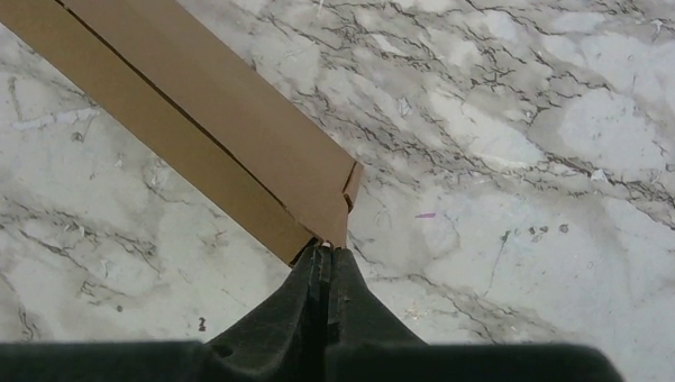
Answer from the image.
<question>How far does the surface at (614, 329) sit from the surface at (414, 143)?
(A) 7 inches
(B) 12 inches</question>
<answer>(A) 7 inches</answer>
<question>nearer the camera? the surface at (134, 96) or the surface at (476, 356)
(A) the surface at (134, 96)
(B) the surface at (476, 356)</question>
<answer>(B) the surface at (476, 356)</answer>
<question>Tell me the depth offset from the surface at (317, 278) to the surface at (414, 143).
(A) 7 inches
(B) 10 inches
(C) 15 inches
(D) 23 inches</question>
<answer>(A) 7 inches</answer>
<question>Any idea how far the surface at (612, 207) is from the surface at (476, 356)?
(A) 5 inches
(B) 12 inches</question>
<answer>(B) 12 inches</answer>
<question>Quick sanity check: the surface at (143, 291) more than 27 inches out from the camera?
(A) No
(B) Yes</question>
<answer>(A) No</answer>
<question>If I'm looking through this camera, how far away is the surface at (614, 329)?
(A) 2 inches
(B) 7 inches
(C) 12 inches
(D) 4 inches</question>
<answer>(C) 12 inches</answer>
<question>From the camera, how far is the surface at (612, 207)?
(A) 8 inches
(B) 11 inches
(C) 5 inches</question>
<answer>(B) 11 inches</answer>
